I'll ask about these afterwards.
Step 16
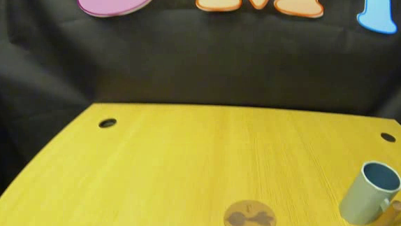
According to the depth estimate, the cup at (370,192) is 22.2 centimetres from the camera.
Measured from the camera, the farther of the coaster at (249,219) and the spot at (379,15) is the spot at (379,15).
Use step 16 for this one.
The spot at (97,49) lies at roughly 59.5 centimetres from the camera.
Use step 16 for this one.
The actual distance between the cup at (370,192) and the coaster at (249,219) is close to 18.5 centimetres.
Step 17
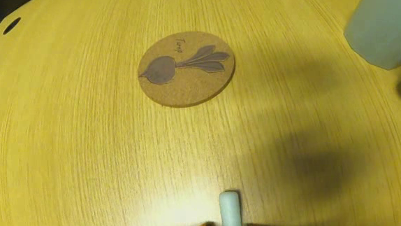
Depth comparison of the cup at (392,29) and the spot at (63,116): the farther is the spot at (63,116).
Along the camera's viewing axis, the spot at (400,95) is 15.9 centimetres out.
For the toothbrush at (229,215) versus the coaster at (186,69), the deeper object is the coaster.
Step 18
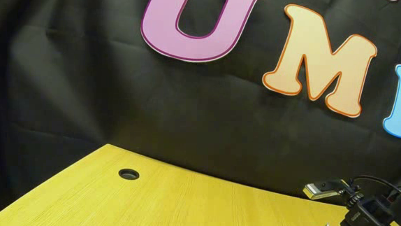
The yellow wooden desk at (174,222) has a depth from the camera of 38.5 centimetres.
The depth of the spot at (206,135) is 62.4 centimetres.
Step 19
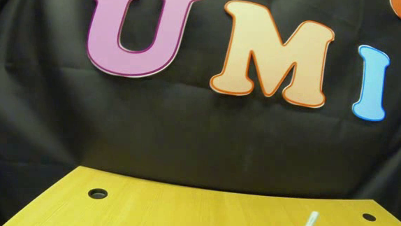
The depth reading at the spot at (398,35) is 60.1 centimetres.
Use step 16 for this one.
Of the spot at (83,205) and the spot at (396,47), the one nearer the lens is the spot at (83,205).
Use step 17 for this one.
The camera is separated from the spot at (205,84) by 17.1 centimetres.
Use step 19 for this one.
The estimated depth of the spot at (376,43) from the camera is 60.4 centimetres.
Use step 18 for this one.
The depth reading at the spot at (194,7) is 53.2 centimetres.
